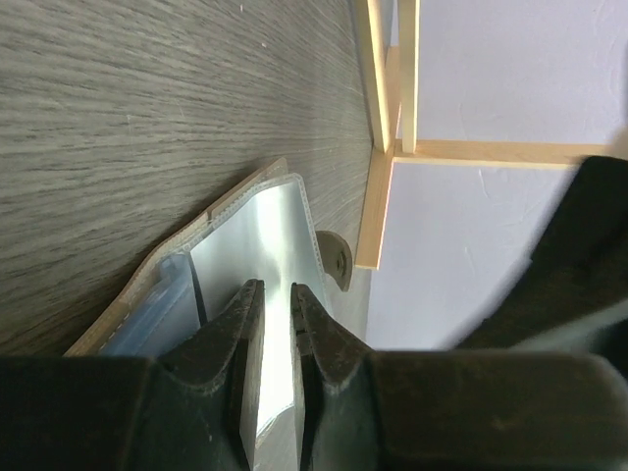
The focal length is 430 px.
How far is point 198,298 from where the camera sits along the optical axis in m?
0.115

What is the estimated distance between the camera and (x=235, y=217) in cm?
14.0

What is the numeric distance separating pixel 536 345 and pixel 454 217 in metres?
0.467

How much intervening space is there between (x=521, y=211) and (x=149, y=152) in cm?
55.9

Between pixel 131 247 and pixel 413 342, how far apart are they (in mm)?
600

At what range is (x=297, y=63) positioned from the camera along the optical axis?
0.651 feet

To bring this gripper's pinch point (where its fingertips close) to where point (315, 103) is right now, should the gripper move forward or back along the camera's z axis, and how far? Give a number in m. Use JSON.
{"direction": "forward", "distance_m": 0.086}

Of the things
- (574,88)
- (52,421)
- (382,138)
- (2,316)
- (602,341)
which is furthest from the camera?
(574,88)

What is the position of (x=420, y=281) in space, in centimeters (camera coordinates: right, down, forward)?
(15.1, 6.5, 61.9)

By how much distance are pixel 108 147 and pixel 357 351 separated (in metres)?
0.067

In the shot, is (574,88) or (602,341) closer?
(602,341)

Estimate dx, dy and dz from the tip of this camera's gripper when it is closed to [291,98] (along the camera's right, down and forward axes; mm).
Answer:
(4, -82, 49)

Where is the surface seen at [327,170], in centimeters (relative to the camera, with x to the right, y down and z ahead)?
(0.8, -4.3, 27.9)

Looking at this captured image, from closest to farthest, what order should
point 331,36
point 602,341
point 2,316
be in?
1. point 2,316
2. point 602,341
3. point 331,36

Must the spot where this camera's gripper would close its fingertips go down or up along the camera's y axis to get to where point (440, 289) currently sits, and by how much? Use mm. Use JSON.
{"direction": "down", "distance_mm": 59}

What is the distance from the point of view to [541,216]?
564 millimetres

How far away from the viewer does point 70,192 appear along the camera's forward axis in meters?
0.078

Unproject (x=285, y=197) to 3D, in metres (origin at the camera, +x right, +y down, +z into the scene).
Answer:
(-0.012, -0.015, 0.172)

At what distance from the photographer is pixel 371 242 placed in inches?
17.24

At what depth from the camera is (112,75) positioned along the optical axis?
0.085 m

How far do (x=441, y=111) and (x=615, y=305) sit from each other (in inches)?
18.45

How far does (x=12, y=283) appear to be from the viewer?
68 millimetres

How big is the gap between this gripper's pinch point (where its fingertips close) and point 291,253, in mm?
33

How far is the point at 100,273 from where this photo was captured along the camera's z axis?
88 mm

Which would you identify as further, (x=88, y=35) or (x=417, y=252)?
(x=417, y=252)

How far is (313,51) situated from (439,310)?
0.484 metres
